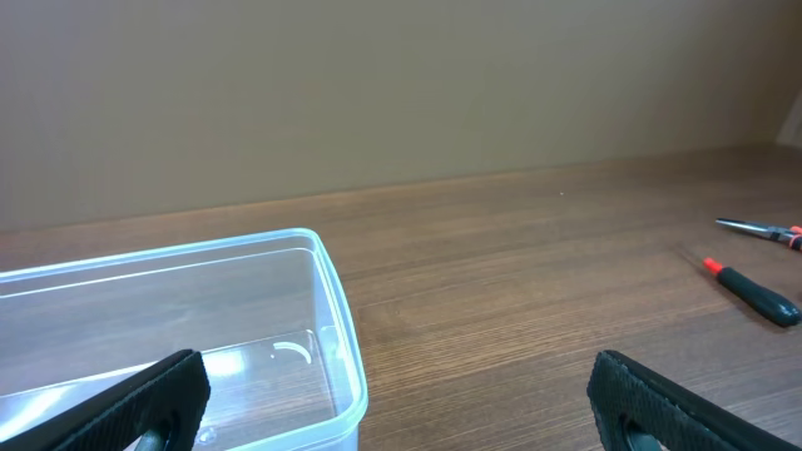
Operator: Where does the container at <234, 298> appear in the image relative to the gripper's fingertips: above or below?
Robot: Above.
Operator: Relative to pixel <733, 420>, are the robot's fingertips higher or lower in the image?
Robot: Higher.
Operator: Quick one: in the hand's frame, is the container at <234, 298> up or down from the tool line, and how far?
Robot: Down: 12.2 cm.
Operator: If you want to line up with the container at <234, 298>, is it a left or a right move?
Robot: Left.
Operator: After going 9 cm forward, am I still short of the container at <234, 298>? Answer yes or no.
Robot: Yes.
